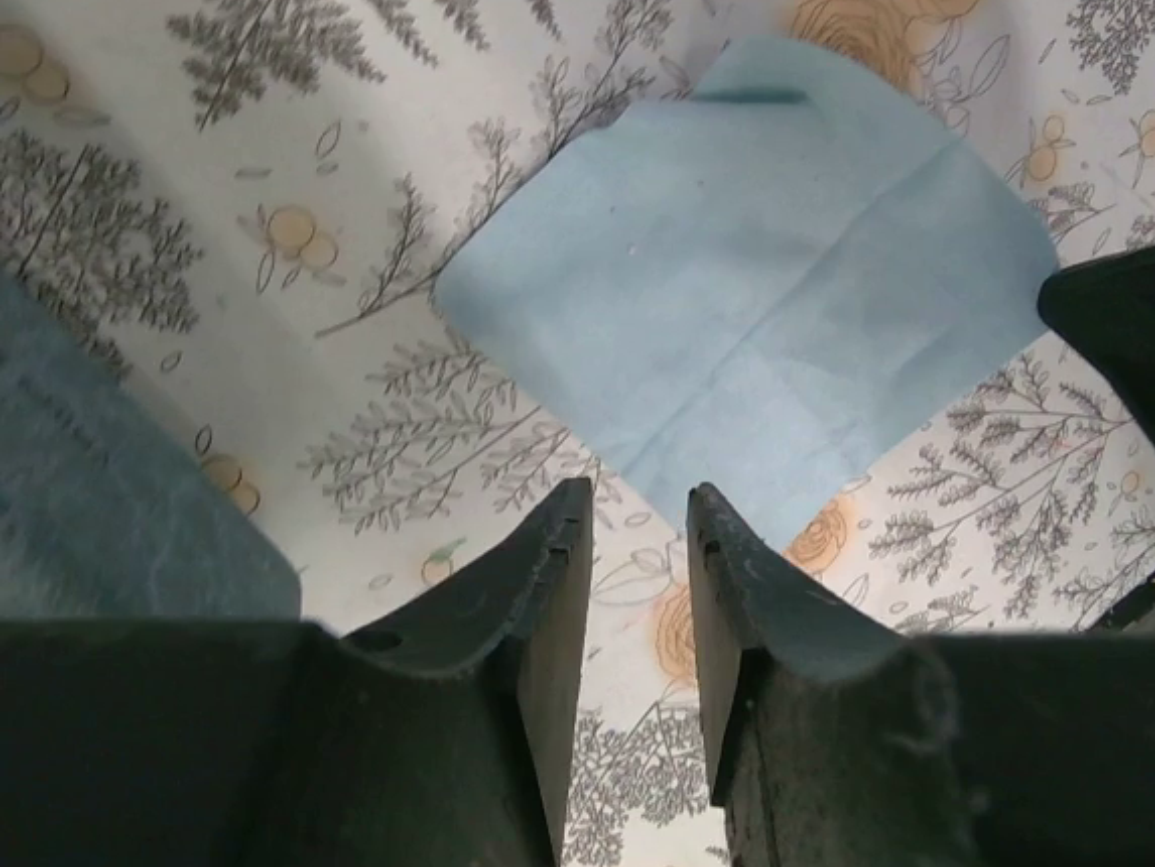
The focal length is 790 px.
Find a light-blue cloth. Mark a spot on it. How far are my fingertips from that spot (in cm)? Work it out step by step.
Where the fingertips would meet: pixel (637, 498), depth ≈ 14.9 cm
Light-blue cloth: pixel (750, 279), depth ≈ 22.2 cm
Forward = object depth - fingertip depth = 22.2 - 14.9 = 7.3 cm
Right of the fingertips ≈ 3.1 cm
Down from the fingertips ≈ -5.2 cm
Straight-line distance = √(forward² + right² + down²) = √(7.3² + 3.1² + (-5.2)²) = 9.5 cm
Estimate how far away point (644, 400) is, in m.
0.220
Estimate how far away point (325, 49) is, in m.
0.175
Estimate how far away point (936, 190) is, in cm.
23.0
